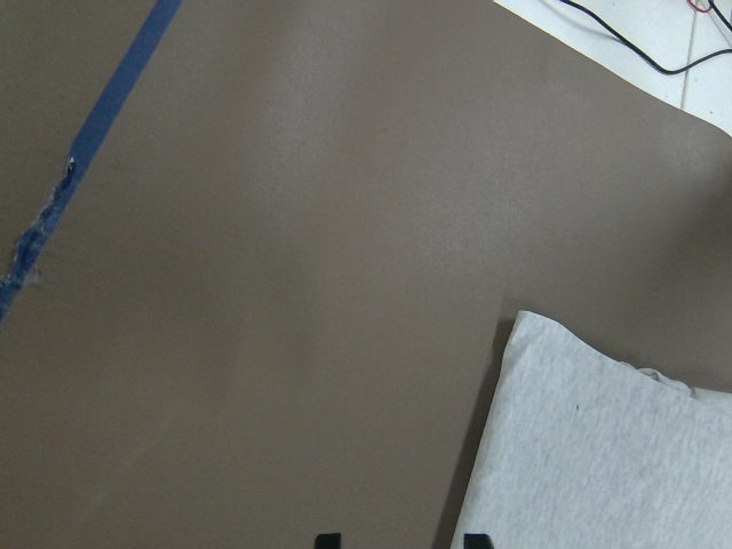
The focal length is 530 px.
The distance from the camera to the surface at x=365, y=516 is 24cm.
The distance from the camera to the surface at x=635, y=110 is 34cm.
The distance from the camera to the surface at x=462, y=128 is 30cm.
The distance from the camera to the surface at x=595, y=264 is 31cm.
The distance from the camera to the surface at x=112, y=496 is 21cm.
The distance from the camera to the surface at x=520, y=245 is 29cm.
